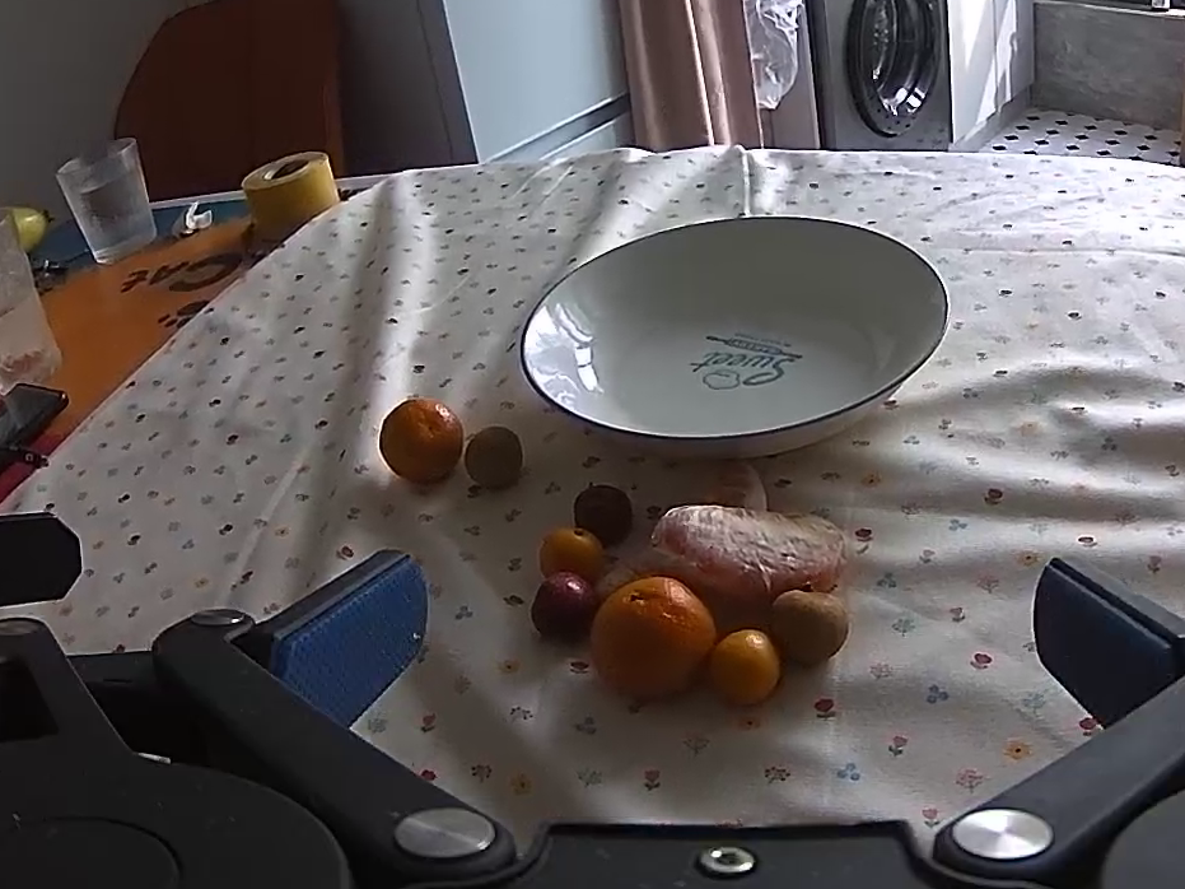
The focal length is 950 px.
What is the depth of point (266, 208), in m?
0.72
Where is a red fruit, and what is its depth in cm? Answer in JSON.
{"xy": [568, 604], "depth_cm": 33.0}
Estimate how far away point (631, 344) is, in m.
0.50
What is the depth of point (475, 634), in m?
0.33
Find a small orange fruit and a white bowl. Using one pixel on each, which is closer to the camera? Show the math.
Small orange fruit: at (652, 633), depth ≈ 30.0 cm
White bowl: at (745, 334), depth ≈ 49.8 cm
Comparison: 30.0 < 49.8
Answer: small orange fruit
